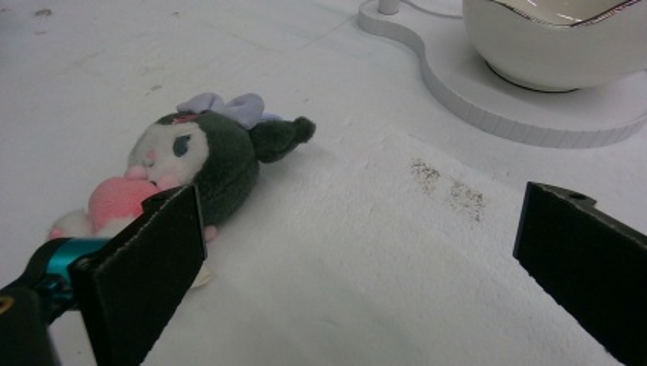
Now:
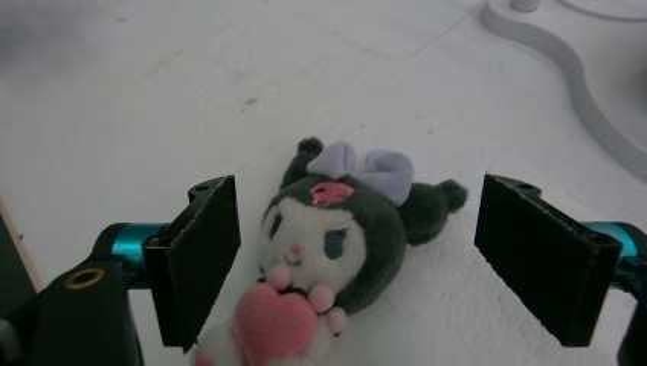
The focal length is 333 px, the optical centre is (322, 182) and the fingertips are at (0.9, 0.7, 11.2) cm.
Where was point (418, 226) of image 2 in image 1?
[265, 143]
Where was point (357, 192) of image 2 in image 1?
[209, 115]
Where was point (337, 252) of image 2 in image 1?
[183, 151]
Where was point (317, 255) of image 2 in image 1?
[167, 155]
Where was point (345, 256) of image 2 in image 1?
[189, 153]
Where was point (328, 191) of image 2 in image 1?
[187, 117]
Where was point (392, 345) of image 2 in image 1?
[254, 249]
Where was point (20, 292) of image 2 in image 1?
out of view
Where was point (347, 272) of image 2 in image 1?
[191, 164]
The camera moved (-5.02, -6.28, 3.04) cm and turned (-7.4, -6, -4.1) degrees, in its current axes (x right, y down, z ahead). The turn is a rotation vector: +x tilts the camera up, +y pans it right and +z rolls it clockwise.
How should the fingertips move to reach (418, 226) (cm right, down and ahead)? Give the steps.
Match in image 1: (265, 143)
Lens distortion: small
Corrected for the turn = (265, 143) rotated by (7.4, 6, 4.1) degrees = (304, 96)
Shift in y = 96 − 226 = -130 px
Pixels from centre = 96 − 182 = -86 px
Depth = (focal length × move down − pixels from centre × move ahead) / shift = (333 × (-6.28) − (-86) × 3.04) / (-130) = (-2091.24 − (-261.44)) / (-130) = -1829.8 / (-130) = 14.1 cm
Right of the camera = (x − centre x) × depth / focal length = (418 − 322) × 14.1 / 333 = 4.1 cm
Down from the camera = (y − centre y) × depth / focal length = (226 − 182) × 14.1 / 333 = 1.9 cm
From the fingertips = (right, down, depth) − fingertips = (4.1, 1.9, 14.1) − (0.9, 0.7, 11.2) = (3.2, 1.2, 2.9) cm
Would the fingertips close on that exact spot? no
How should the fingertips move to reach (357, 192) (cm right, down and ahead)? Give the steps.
Match in image 1: (209, 115)
Lens distortion: small
Corrected for the turn = (209, 115) rotated by (7.4, 6, 4.1) degrees = (250, 65)
Shift in y = 65 − 192 = -127 px
Pixels from centre = 65 − 182 = -117 px
Depth = (focal length × move down − pixels from centre × move ahead) / shift = (333 × (-6.28) − (-117) × 3.04) / (-127) = (-2091.24 − (-355.68)) / (-127) = -1735.56 / (-127) = 13.7 cm
Right of the camera = (x − centre x) × depth / focal length = (357 − 322) × 13.7 / 333 = 1.4 cm
Down from the camera = (y − centre y) × depth / focal length = (192 − 182) × 13.7 / 333 = 0.4 cm
From the fingertips = (right, down, depth) − fingertips = (1.4, 0.4, 13.7) − (0.9, 0.7, 11.2) = (0.5, -0.3, 2.5) cm
Would the fingertips close on that exact spot? no
